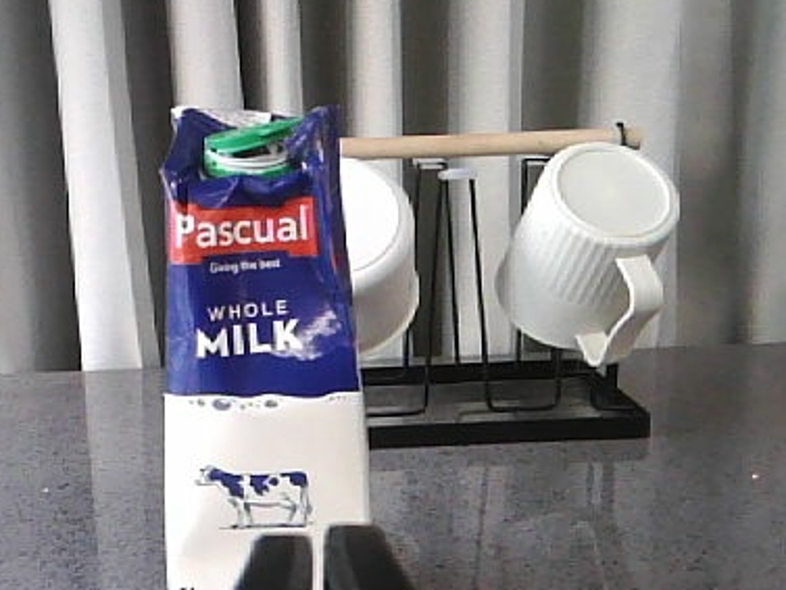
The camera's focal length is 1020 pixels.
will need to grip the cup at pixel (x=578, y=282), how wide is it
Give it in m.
0.083 metres.
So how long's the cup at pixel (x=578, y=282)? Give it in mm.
117 millimetres.
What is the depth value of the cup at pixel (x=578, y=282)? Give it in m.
0.557 metres.
